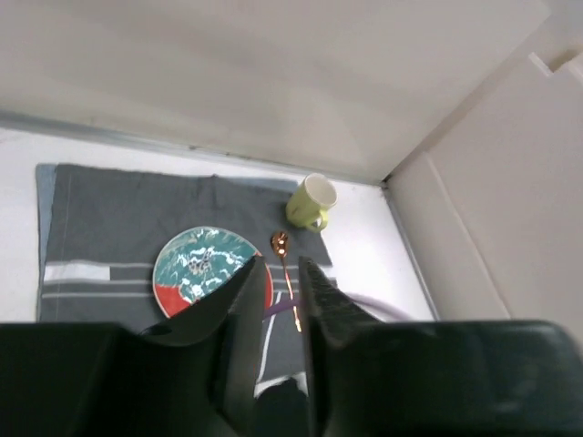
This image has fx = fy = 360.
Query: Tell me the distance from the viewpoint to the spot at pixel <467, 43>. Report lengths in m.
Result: Somewhere near 0.740 meters.
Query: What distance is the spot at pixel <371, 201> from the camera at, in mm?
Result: Roughly 1012 millimeters.
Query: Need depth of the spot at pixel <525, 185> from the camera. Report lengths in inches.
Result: It's roughly 31.0 inches from the lens.
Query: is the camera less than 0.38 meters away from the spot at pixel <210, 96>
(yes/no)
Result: No
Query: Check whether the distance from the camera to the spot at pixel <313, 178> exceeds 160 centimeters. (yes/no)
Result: No
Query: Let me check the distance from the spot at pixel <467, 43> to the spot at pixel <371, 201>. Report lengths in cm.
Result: 44.2 centimeters
